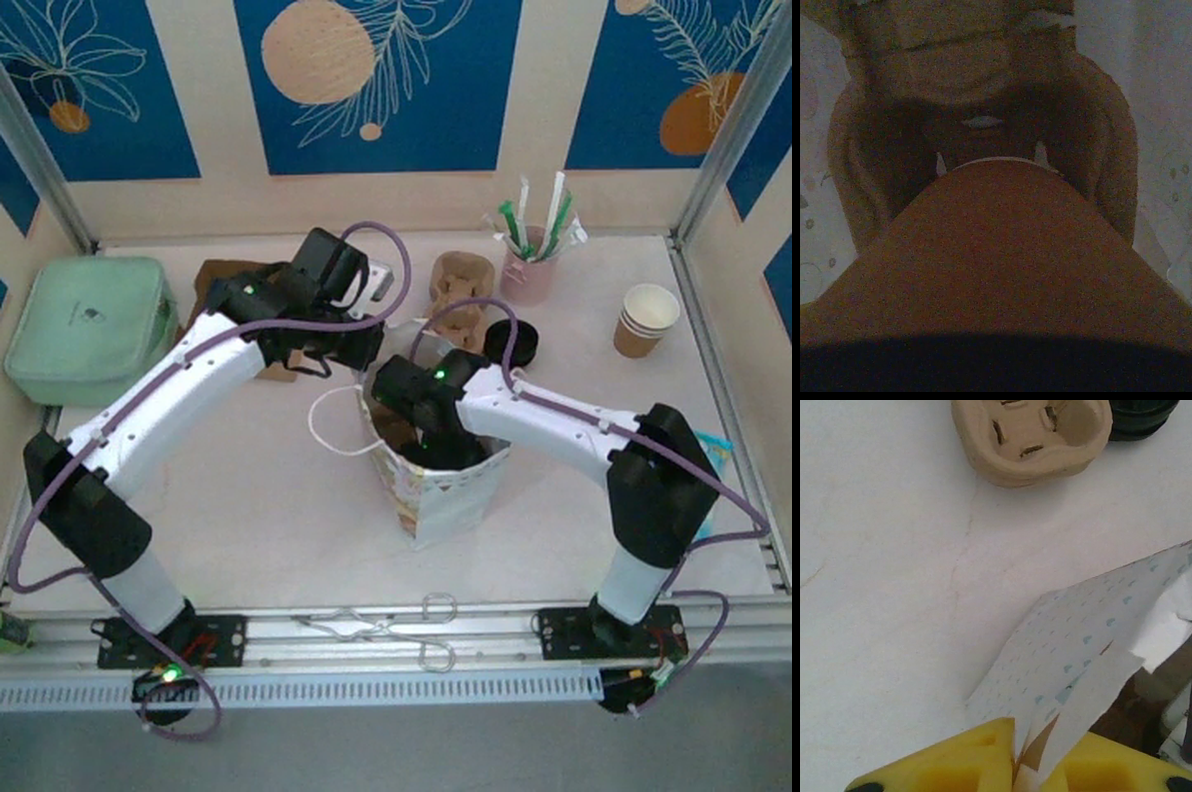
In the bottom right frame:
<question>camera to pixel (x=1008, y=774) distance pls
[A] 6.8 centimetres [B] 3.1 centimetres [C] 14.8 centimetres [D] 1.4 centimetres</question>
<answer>A</answer>
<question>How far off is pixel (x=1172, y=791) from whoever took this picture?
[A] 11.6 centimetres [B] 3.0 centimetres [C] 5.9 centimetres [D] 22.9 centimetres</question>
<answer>C</answer>
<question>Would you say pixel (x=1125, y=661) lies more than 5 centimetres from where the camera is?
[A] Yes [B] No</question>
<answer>A</answer>
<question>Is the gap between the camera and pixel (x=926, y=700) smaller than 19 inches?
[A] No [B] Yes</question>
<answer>B</answer>
